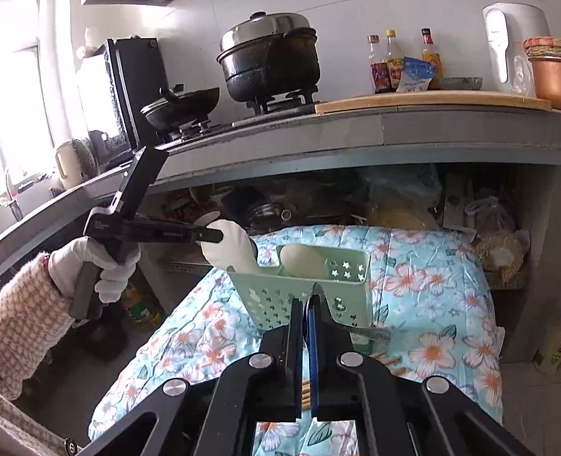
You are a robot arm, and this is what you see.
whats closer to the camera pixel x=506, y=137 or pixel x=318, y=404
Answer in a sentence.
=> Of pixel x=318, y=404 and pixel x=506, y=137, the one nearer the lens is pixel x=318, y=404.
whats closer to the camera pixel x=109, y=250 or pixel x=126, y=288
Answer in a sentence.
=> Of pixel x=126, y=288 and pixel x=109, y=250, the one nearer the lens is pixel x=109, y=250.
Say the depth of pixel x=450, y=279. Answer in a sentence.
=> As far as I can tell, pixel x=450, y=279 is 39.1 centimeters from the camera.
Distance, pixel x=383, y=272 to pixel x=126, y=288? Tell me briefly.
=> Straight-line distance, pixel x=383, y=272 to pixel x=126, y=288: 117.3 centimeters.
